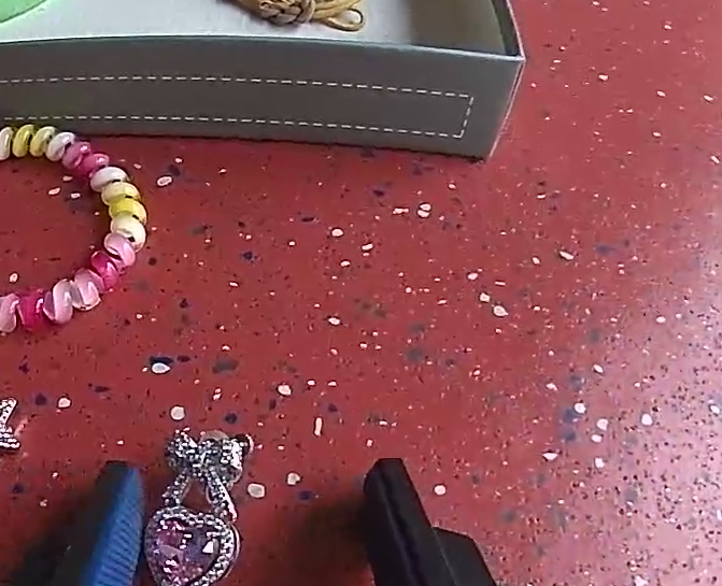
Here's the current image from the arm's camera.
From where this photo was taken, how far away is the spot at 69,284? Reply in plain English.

Close to 142 millimetres.

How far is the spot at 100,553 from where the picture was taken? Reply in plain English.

84 millimetres, roughly.

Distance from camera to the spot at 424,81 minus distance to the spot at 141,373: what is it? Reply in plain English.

The spot at 424,81 is 29 millimetres farther back.

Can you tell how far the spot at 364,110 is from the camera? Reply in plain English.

175 millimetres, roughly.

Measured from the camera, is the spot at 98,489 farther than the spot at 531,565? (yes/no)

no

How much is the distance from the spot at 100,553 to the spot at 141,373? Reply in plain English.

Around 59 millimetres.

